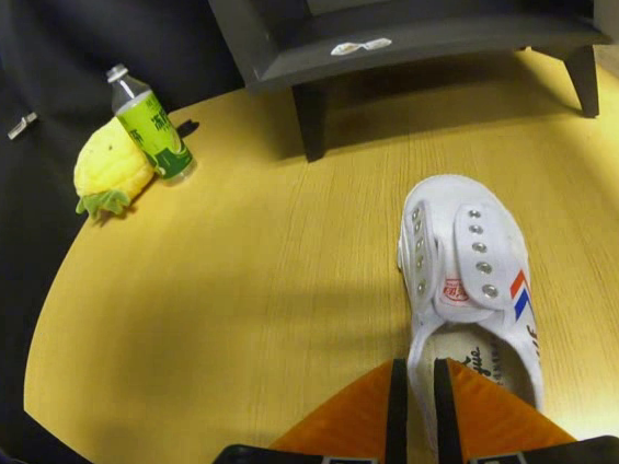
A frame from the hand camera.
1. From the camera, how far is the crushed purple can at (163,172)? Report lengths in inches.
This photo doesn't show any crushed purple can.
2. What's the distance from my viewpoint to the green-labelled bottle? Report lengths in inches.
I'd estimate 15.7 inches.
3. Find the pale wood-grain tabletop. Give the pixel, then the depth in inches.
(235,267), 13.1 inches
